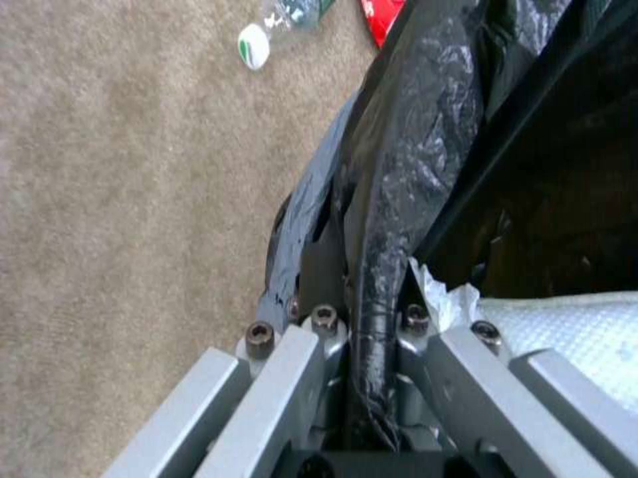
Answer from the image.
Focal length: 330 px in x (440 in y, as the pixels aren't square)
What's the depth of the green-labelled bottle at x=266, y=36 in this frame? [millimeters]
360 mm
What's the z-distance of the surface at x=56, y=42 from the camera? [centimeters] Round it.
30 cm
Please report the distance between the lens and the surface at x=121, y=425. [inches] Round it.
11 in
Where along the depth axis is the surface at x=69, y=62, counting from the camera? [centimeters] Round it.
30 cm
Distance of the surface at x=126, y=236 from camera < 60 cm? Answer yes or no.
Yes
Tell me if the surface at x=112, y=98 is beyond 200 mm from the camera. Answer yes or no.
Yes
